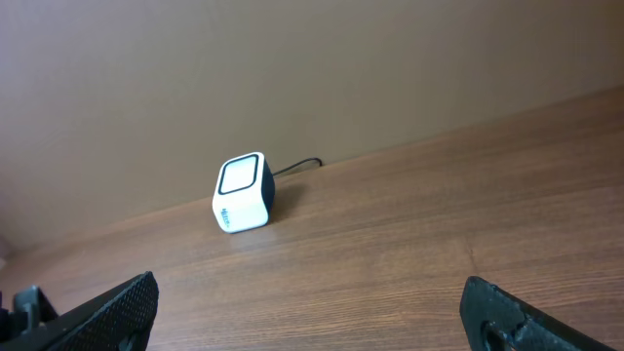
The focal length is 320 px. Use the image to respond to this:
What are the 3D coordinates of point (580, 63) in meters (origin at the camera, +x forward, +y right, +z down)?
(0.512, 0.444, -0.181)

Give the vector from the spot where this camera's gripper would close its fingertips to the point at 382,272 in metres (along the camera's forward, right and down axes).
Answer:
(0.247, 0.080, 0.071)

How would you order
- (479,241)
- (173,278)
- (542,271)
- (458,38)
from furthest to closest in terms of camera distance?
(458,38) → (173,278) → (479,241) → (542,271)

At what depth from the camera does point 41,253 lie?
773 millimetres

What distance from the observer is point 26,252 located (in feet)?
2.689

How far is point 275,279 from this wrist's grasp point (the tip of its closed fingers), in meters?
0.316

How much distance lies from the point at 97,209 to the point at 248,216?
0.498 m

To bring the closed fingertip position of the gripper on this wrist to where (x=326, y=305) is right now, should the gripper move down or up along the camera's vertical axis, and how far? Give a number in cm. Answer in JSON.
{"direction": "down", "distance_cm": 10.2}

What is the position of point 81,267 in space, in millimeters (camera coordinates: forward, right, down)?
(620, -451, 185)

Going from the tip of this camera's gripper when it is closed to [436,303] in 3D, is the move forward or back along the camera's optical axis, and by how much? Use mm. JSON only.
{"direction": "forward", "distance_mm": 191}

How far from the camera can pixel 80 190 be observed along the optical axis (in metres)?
0.749

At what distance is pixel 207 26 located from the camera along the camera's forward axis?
54.7cm

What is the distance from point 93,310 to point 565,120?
61.6cm

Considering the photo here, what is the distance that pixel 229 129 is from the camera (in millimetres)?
635

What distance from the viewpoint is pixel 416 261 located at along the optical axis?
33.8cm

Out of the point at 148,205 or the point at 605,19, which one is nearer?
the point at 605,19

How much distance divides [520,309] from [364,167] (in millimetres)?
512

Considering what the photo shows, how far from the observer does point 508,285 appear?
10.93 inches

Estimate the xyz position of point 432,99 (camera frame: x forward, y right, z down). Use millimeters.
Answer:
(565, 221, -133)

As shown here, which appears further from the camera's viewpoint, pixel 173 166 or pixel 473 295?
pixel 173 166

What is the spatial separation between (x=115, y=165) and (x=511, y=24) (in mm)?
812

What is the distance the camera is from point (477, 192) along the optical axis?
40.3cm

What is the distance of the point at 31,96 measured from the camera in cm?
64.6

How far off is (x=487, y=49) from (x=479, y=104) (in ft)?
0.306

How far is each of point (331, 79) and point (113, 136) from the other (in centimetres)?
47.9

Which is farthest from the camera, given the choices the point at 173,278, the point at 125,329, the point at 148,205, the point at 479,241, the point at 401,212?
the point at 148,205

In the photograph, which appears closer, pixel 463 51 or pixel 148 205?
pixel 463 51
